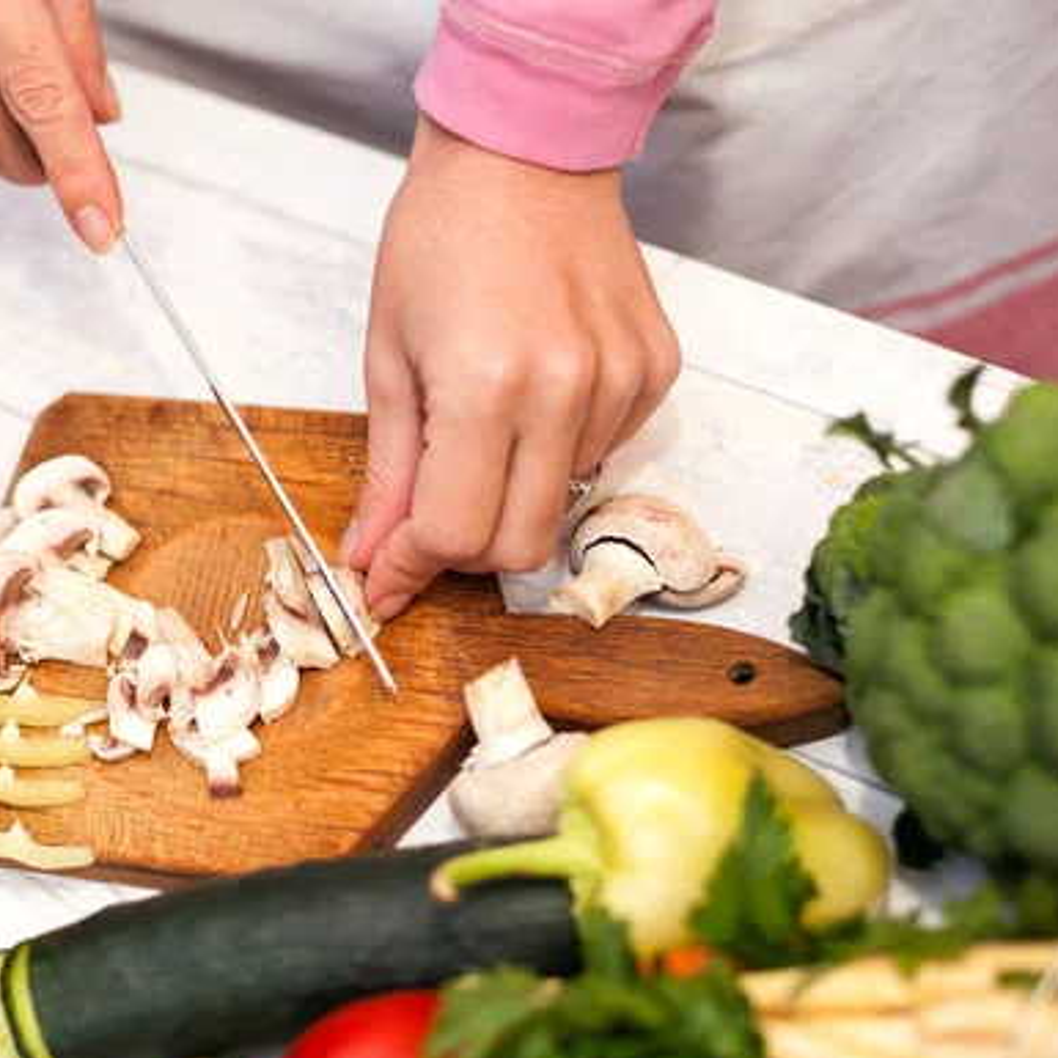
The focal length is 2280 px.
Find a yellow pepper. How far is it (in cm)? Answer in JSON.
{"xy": [680, 828], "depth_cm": 57.4}
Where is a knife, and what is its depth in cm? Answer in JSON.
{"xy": [254, 454], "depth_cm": 71.4}
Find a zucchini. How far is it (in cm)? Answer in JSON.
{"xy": [265, 957], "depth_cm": 60.0}
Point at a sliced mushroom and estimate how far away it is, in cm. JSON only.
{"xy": [641, 561], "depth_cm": 67.8}
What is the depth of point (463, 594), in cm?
69.5
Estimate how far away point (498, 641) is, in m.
0.683
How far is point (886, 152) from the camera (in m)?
0.777
